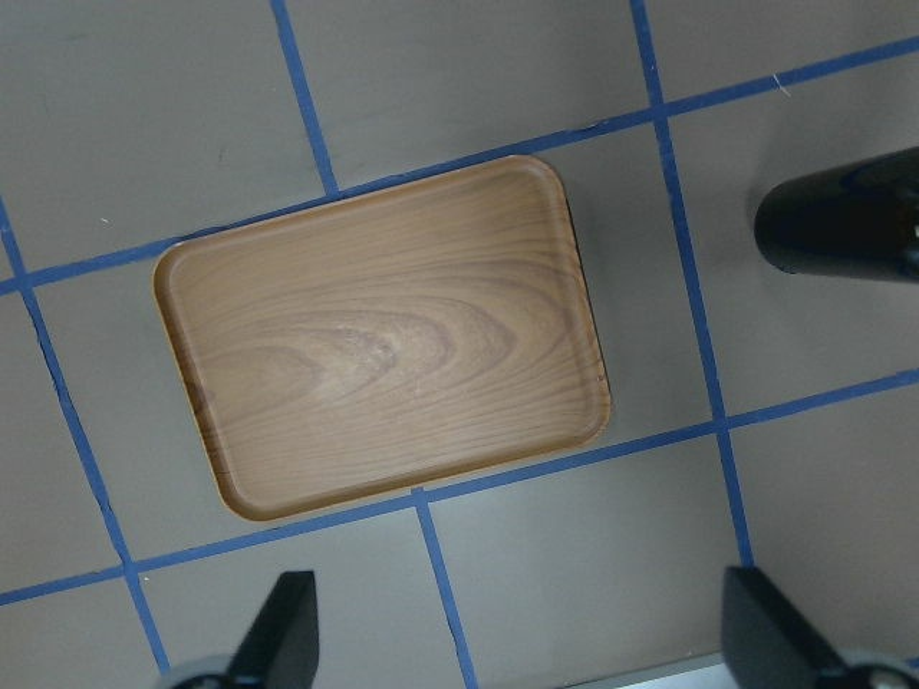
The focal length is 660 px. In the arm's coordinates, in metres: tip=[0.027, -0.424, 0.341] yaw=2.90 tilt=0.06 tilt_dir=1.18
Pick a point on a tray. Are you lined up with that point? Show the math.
Tray: at (394, 338)
Going straight down, the gripper lands at: (484, 347)
Offset right in the image ~ -0.068 m
Offset up in the image ~ 0.007 m
Image right, in the arm's axes = (cos(yaw), sin(yaw)) = (cos(2.90), sin(2.90)) = (-0.971, 0.239)
Image up, in the arm's axes = (-sin(yaw), cos(yaw)) = (-0.239, -0.971)
Move = offset right * image right + offset up * image up = -0.068 * (-0.971, 0.239) + 0.007 * (-0.239, -0.971) = (0.064, -0.023) m
New position = tip + move = (0.027, -0.424) + (0.064, -0.023) = (0.091, -0.447) m
Distance to move = sqrt(0.064**2 + (-0.023)**2) = 0.068 m
Lined up (within 0.02 m)? 0.068 >= 0.02, so no
